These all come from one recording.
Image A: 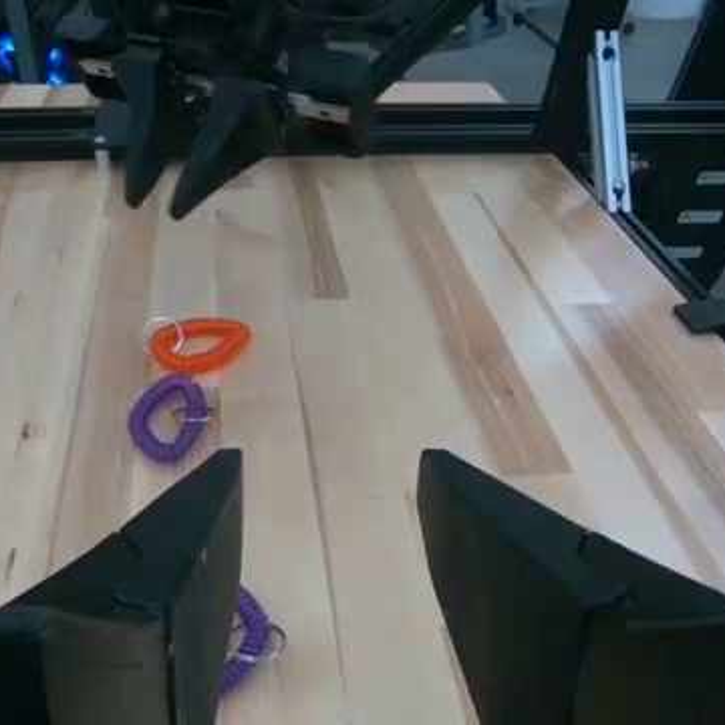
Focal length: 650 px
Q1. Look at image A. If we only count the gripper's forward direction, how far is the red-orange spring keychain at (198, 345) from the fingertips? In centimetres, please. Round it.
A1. about 28 cm

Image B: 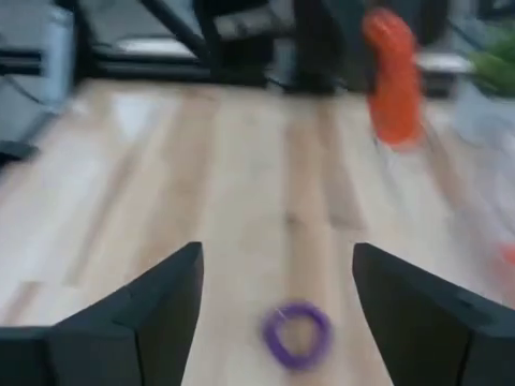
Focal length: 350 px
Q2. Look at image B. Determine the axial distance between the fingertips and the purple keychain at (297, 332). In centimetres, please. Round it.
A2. about 11 cm

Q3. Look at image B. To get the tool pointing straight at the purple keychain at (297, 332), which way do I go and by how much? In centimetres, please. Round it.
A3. 3 cm right / 13 cm down

